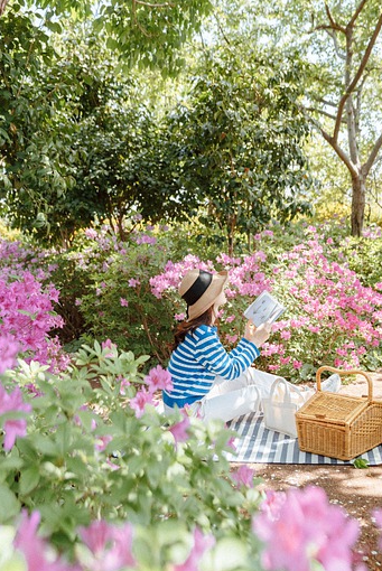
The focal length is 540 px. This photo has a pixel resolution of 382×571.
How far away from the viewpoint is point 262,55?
6.81 meters

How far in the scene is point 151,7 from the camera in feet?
17.1

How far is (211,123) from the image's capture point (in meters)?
6.32

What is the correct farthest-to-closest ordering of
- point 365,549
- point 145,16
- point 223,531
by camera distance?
1. point 145,16
2. point 365,549
3. point 223,531

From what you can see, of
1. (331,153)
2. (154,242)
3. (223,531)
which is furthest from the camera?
(331,153)

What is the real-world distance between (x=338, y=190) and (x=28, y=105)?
42.7ft

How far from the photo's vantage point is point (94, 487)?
99 centimetres

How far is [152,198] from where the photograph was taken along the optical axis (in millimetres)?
7940

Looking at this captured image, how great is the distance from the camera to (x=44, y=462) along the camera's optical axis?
1.01 meters

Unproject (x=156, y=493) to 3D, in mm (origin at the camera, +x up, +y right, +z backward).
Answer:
(-363, -60, -946)

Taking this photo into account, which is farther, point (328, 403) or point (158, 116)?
point (158, 116)

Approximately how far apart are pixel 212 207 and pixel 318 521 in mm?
6458

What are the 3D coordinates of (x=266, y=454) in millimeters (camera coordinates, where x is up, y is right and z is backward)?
(-1197, 533, -3823)

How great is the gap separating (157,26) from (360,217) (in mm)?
5570

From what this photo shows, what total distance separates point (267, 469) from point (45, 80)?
445 centimetres

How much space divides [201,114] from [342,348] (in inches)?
127

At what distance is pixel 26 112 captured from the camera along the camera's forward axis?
4.87 meters

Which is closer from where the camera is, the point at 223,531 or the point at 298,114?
the point at 223,531

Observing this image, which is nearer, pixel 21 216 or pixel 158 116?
pixel 21 216

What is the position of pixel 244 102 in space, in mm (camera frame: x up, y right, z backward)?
(2186, 644, -6481)

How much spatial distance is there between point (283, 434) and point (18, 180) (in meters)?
3.23

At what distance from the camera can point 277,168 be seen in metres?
6.68

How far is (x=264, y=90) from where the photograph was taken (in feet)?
21.4
